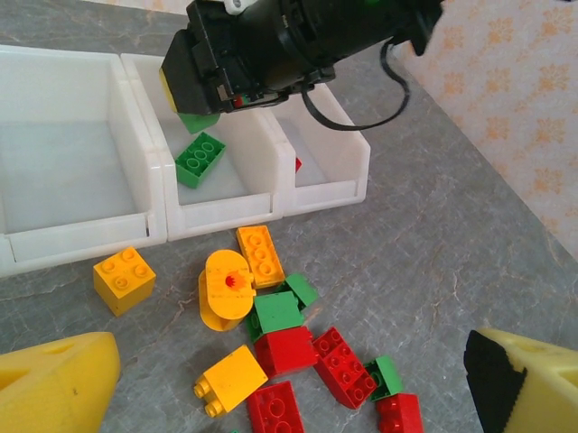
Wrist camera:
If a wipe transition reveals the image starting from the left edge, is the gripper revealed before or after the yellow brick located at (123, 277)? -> after
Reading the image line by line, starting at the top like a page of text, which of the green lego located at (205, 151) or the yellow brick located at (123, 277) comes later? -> the yellow brick
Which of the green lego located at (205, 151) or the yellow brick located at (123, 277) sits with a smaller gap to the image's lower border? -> the yellow brick
